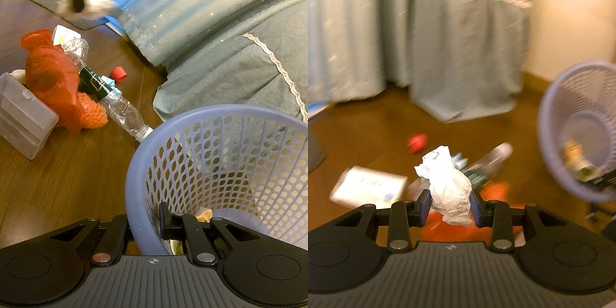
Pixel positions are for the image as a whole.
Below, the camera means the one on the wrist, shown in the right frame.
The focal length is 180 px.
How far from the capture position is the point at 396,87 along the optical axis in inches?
25.66

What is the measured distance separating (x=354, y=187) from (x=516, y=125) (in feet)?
1.518

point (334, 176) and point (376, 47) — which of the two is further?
point (376, 47)

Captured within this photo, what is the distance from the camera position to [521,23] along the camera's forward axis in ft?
1.246

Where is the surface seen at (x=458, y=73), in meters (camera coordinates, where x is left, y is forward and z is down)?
(0.007, 0.428, -0.211)

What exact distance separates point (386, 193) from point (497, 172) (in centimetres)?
23.2

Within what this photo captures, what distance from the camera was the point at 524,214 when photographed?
0.093 metres

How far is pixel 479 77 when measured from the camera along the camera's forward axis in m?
0.480

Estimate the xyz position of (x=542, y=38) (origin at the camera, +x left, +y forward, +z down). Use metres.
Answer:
(-0.374, 0.615, -0.520)

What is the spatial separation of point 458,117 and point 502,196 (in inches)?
11.45

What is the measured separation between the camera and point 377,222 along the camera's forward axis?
0.086m

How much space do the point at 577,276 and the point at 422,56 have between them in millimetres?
543

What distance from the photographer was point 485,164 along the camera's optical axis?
33.0cm

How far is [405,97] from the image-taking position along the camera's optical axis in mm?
587

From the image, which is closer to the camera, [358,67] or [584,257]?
[584,257]

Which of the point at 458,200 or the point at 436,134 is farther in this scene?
the point at 436,134

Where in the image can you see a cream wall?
(569,38)

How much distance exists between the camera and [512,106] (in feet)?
1.914
